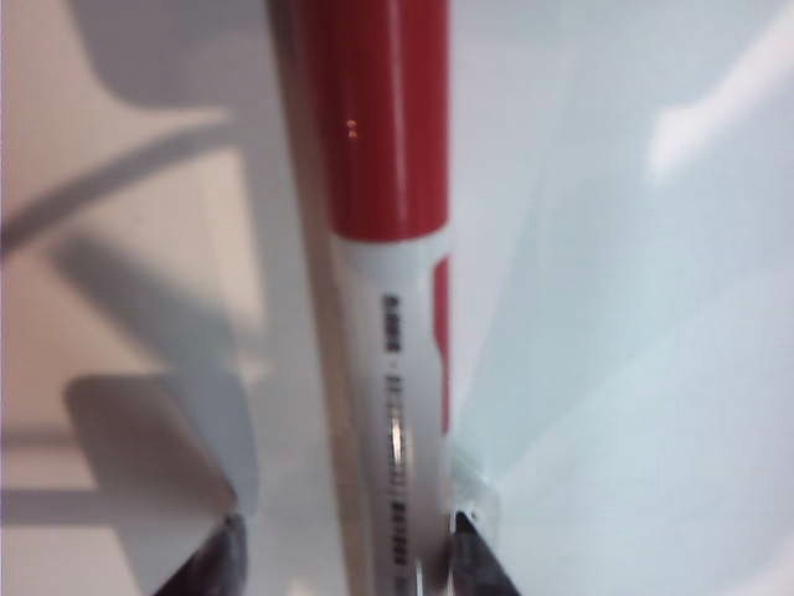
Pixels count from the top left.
The red marker at (376, 52) sits 7.3 cm from the gripper's fingertips.
